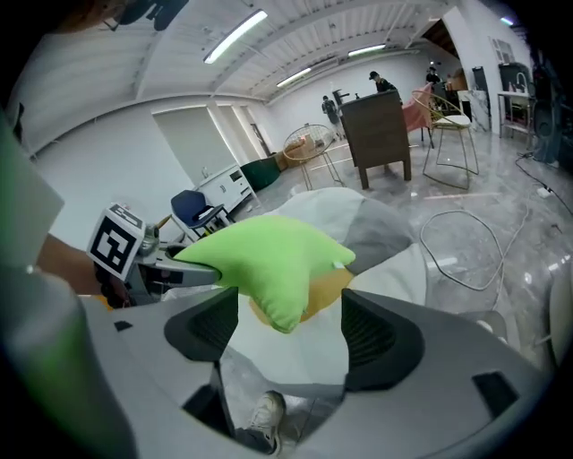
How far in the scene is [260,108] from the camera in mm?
4050

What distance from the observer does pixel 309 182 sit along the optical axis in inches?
77.64

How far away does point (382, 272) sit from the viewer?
1.166ft

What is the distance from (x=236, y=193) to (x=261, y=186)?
2.899ft

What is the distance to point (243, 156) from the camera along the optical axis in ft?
10.65

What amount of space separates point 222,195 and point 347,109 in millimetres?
2002

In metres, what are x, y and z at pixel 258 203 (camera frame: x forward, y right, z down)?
(2.319, -0.519, -0.387)

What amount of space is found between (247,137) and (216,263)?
4.50m

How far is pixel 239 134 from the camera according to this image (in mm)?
3323

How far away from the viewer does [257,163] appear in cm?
265.6

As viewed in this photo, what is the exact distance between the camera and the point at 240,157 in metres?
3.18

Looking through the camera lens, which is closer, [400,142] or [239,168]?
[400,142]

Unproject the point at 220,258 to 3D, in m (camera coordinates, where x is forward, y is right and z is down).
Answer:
(0.186, -0.100, 0.049)

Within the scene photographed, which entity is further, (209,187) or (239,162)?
(239,162)

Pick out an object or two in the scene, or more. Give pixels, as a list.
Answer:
- star [269,261]

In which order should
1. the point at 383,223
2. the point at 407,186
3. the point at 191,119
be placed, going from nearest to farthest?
the point at 383,223 → the point at 407,186 → the point at 191,119

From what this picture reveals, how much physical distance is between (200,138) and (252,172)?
138.4cm

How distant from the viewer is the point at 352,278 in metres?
0.45
